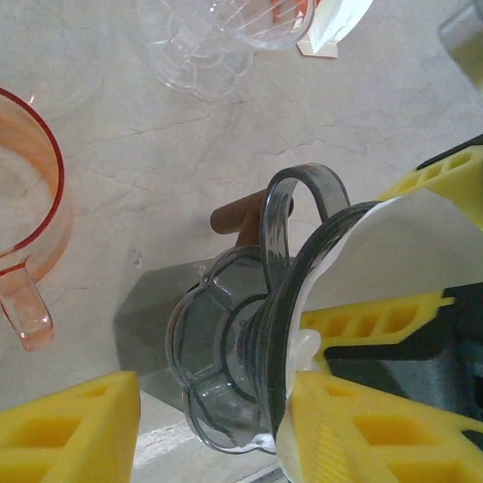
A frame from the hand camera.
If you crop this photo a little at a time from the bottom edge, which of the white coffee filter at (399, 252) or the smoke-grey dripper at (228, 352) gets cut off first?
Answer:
the smoke-grey dripper
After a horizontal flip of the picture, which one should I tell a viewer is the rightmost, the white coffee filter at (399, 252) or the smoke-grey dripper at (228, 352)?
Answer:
the smoke-grey dripper
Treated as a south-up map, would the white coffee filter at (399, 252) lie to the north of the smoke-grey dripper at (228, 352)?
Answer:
no
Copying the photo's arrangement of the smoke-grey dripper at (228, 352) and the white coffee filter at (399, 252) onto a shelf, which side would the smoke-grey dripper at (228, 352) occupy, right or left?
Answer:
left
